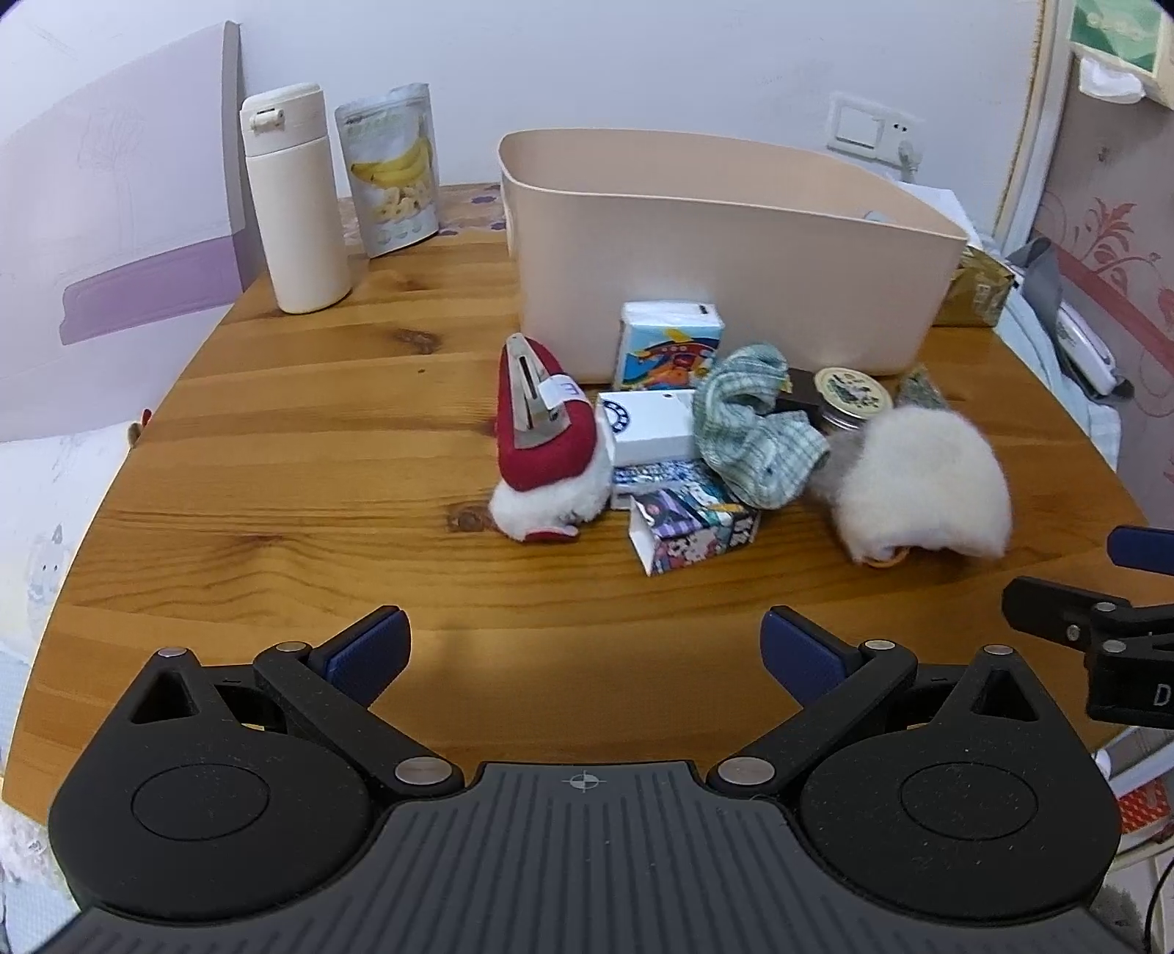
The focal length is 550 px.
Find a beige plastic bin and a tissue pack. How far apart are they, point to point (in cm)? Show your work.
Beige plastic bin: pixel (734, 263), depth ≈ 24.6 cm
Tissue pack: pixel (670, 345), depth ≈ 25.4 cm
Difference in the image plane ≈ 5.3 cm
Depth difference = 25.4 − 24.6 = 0.8 cm
Straight-line distance = √(difference in the image plane² + depth difference²) = √(5.3² + 0.8²) = 5.4 cm
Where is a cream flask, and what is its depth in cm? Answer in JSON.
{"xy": [294, 199], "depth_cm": 31.0}
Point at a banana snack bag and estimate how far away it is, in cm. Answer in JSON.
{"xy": [389, 169], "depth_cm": 41.3}
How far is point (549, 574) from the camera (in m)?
0.223
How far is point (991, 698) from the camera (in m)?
0.073
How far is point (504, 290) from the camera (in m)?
0.400
